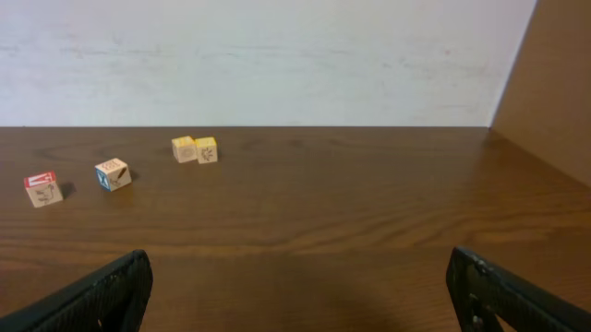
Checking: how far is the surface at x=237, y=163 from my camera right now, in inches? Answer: approx. 18.8 inches
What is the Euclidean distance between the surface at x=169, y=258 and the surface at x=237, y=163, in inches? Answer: approx. 7.8 inches
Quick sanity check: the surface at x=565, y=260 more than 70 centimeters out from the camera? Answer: no
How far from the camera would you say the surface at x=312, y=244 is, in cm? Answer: approx. 33.6 centimeters
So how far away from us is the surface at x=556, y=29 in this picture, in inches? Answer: approx. 20.5 inches
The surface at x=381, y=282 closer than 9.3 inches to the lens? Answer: no
